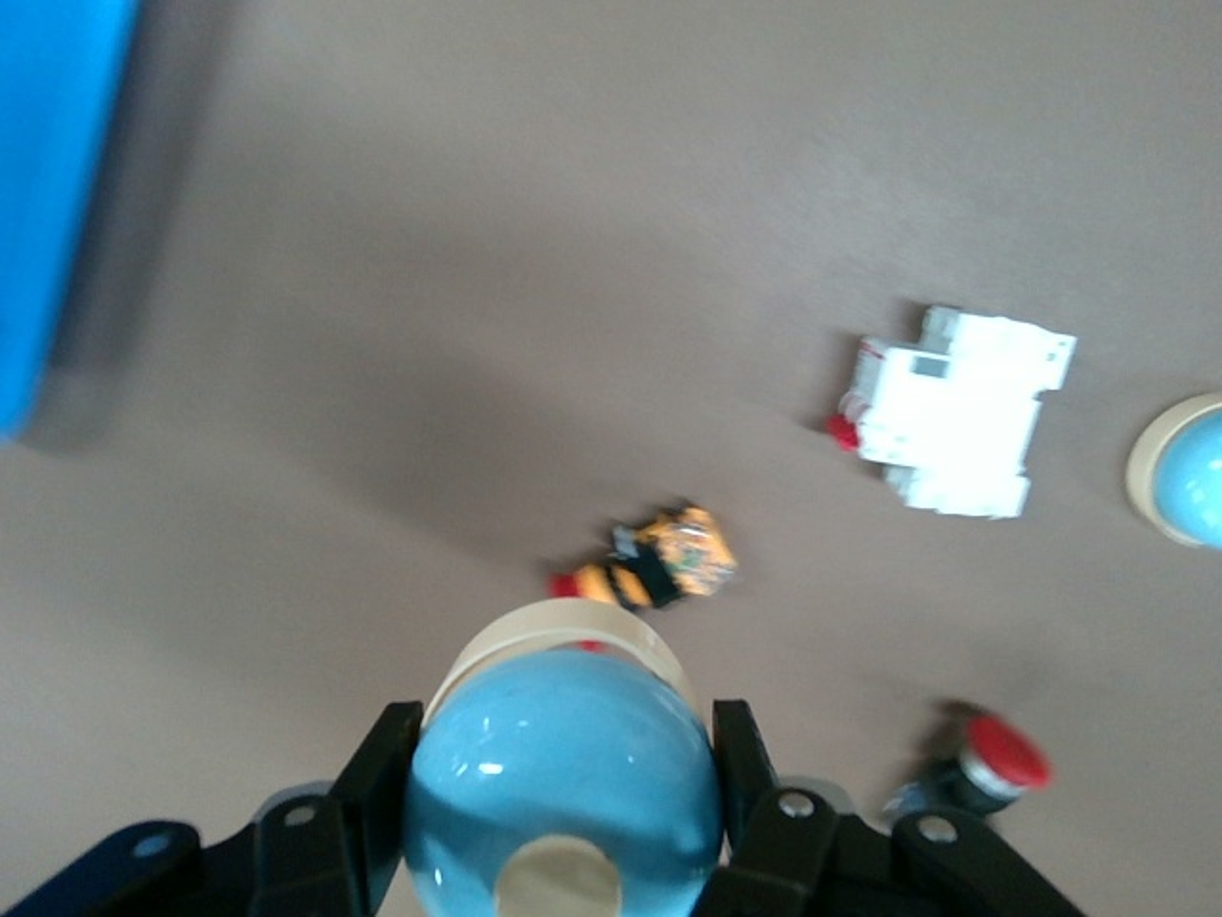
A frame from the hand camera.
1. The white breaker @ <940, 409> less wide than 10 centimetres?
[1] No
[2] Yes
[2] Yes
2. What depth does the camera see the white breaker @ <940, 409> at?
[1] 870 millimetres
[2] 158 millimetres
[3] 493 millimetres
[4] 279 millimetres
[4] 279 millimetres
